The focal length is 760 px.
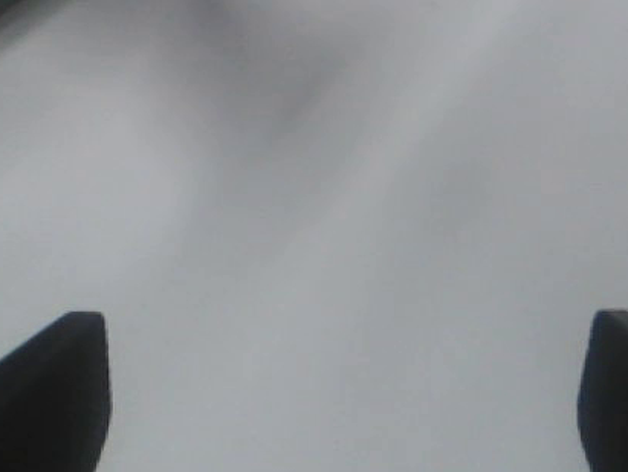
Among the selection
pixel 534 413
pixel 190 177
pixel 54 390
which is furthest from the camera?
pixel 190 177

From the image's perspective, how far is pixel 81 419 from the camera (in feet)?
0.367

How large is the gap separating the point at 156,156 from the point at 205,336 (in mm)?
118

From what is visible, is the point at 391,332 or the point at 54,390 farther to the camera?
the point at 391,332

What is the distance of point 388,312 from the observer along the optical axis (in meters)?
0.371

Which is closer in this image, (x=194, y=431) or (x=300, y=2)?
(x=194, y=431)

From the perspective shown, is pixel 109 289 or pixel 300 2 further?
pixel 300 2

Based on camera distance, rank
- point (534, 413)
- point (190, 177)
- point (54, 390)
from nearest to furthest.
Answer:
1. point (54, 390)
2. point (534, 413)
3. point (190, 177)

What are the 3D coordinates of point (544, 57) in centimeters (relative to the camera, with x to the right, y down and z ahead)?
(14.1, -10.9, 45.5)

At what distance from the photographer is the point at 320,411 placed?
0.347 metres

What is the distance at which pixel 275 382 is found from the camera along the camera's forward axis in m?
0.356

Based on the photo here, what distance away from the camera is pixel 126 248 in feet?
1.320

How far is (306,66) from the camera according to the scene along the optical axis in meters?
0.465

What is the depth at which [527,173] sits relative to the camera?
1.343 ft

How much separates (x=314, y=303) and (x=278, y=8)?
0.722 ft

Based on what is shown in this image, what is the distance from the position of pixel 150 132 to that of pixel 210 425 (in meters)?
0.180

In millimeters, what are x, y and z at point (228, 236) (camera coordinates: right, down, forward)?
(-44, 0, 401)

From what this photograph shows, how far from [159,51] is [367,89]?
0.448ft

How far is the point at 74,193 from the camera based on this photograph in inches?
16.73

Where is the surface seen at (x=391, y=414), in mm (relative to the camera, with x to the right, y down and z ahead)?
(34, 78, 344)

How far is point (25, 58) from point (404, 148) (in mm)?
249

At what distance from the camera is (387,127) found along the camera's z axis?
43.4 cm

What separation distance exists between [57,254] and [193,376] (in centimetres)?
10.4
